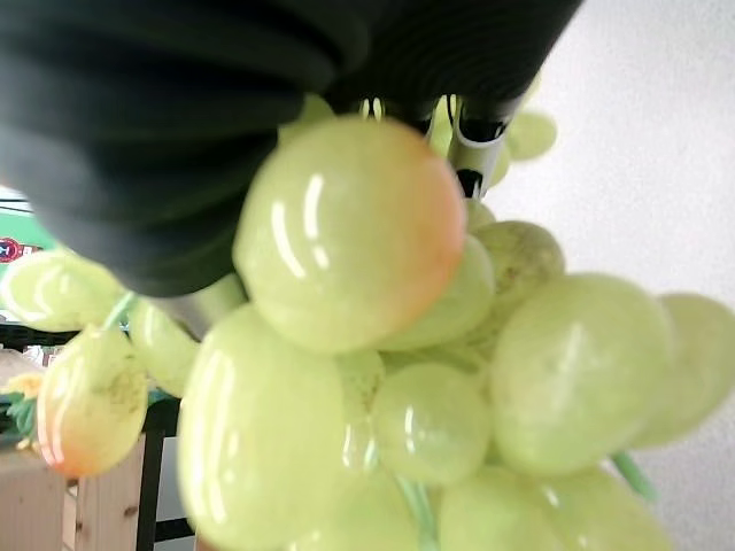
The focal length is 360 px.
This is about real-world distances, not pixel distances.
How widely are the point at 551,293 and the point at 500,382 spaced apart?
20 mm

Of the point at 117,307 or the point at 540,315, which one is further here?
the point at 117,307

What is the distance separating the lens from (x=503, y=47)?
0.068 m

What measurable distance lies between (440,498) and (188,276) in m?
0.068

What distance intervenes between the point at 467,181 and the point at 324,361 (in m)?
0.093

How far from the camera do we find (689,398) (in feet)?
0.199

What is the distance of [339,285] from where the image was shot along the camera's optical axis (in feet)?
0.197

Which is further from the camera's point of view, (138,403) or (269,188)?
(138,403)

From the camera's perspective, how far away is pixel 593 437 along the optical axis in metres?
0.061

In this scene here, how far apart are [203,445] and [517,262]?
0.073 m

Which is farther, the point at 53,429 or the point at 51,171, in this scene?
the point at 53,429

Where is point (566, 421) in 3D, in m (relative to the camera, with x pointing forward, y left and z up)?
(0.061, -0.036, -0.022)

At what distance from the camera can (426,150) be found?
2.64 inches

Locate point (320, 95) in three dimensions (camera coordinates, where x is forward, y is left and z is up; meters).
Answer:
(0.077, 0.006, 0.041)

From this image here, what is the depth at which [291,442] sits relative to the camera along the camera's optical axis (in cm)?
6.8

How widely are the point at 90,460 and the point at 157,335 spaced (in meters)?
0.042

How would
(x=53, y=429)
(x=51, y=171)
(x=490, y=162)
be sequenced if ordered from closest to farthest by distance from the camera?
(x=51, y=171)
(x=53, y=429)
(x=490, y=162)

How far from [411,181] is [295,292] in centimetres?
2.8

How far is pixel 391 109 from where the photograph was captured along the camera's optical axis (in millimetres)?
114

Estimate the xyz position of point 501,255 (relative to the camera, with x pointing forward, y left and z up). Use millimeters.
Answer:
(80, -33, 8)

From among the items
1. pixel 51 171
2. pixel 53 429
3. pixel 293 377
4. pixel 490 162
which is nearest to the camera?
pixel 51 171

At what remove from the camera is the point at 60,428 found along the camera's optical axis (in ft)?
0.309

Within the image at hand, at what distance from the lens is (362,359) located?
76 millimetres
